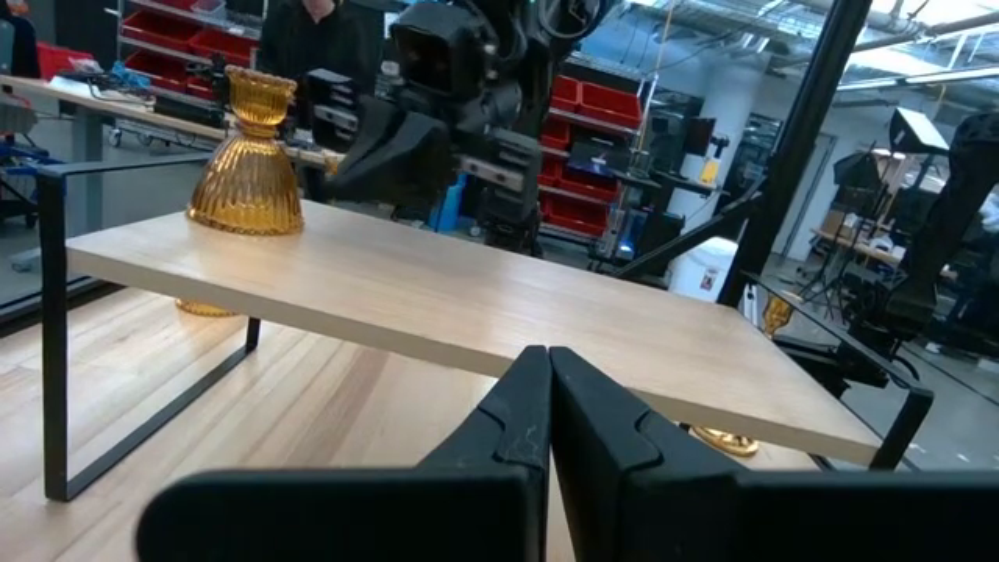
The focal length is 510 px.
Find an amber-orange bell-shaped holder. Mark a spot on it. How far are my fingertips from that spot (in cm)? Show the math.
Where the fingertips would meet: at (550, 374), depth ≈ 11.0 cm
Amber-orange bell-shaped holder: at (244, 202), depth ≈ 29.0 cm
Ahead = object depth - fingertip depth = 29.0 - 11.0 = 18.0 cm
Right of the fingertips ≈ -16.0 cm
Down from the fingertips ≈ -6.7 cm
Straight-line distance = √(ahead² + right² + down²) = √(18.0² + (-16.0)² + (-6.7)²) = 25.0 cm
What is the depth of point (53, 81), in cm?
203.3
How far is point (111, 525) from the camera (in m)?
0.26
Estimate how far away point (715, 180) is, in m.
3.75
